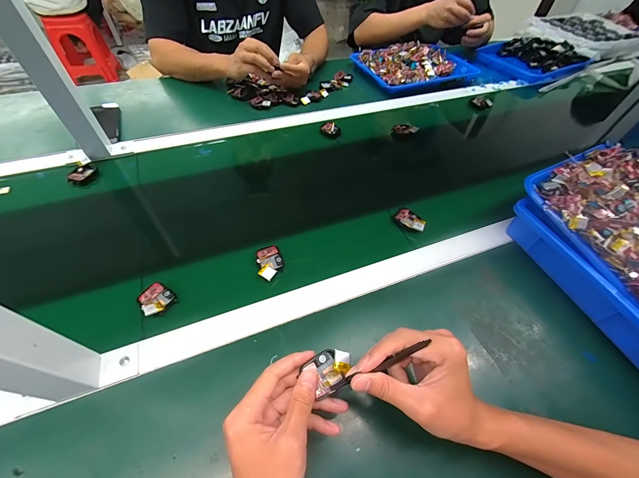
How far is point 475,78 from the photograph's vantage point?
0.867 metres

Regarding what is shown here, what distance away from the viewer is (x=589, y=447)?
0.845ft

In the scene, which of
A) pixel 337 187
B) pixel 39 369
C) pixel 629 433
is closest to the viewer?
pixel 39 369

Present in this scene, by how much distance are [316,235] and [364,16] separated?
2.915ft

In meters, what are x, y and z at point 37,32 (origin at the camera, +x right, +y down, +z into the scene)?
(-0.404, -0.296, 0.403)

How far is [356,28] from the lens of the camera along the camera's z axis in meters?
0.977

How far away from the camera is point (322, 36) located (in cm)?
85.3

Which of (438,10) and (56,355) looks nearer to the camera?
(56,355)

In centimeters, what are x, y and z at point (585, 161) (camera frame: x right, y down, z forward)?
(42.0, -12.3, 44.3)

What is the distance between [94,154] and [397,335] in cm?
62.4

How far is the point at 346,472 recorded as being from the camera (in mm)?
283

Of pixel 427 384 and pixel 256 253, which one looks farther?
pixel 256 253

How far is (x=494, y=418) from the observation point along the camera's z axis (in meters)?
0.258

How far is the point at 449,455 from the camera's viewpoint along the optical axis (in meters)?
0.290

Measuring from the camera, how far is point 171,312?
0.377 meters

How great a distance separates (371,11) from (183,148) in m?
0.782

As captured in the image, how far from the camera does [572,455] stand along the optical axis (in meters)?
0.254

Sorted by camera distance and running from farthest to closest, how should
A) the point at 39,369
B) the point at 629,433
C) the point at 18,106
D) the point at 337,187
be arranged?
1. the point at 337,187
2. the point at 18,106
3. the point at 629,433
4. the point at 39,369

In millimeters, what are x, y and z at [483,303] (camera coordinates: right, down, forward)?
(235, 93, 403)

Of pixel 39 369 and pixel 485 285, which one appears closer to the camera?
pixel 39 369

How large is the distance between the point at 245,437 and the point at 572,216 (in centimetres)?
47.0

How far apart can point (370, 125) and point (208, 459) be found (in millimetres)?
1475

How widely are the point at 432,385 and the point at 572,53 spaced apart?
1225 mm
